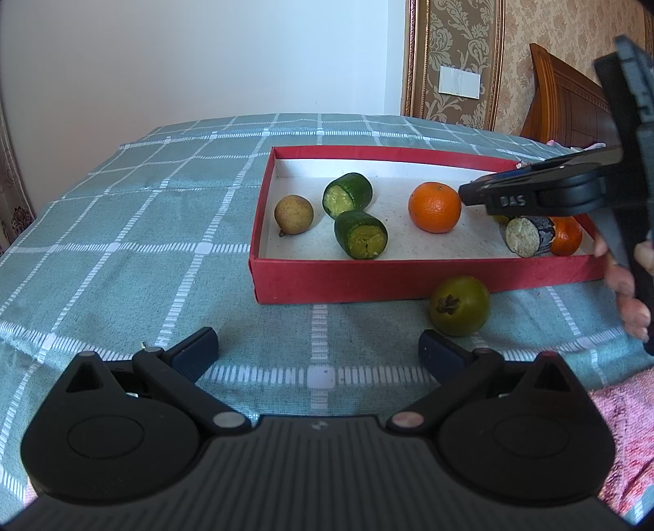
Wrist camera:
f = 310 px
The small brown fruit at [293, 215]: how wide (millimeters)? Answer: Something like 28 mm.
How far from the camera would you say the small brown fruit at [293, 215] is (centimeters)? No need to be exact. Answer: 21 cm.
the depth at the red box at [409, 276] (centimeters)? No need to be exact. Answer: The camera is 16 cm from the red box at [409, 276].
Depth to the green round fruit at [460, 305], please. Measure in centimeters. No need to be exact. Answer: I'd estimate 14 cm.
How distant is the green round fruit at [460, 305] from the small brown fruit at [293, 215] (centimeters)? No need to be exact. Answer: Just about 12 cm.
